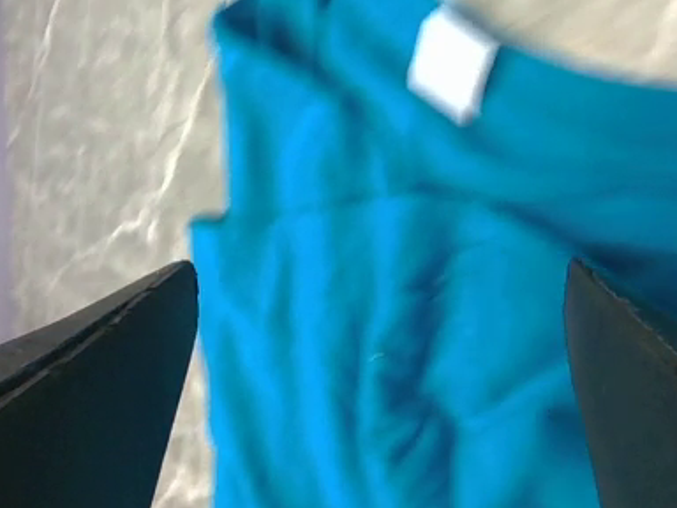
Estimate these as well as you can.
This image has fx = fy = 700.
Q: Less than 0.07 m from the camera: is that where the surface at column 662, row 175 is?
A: No.
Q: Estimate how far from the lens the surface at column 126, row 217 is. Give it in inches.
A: 16.3 in.
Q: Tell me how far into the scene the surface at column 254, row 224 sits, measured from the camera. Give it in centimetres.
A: 26.7 cm.
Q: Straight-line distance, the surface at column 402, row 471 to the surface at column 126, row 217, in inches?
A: 10.2 in.
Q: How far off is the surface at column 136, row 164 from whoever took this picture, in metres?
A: 0.394 m.
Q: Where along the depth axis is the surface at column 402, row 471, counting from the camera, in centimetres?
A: 21.6 cm.
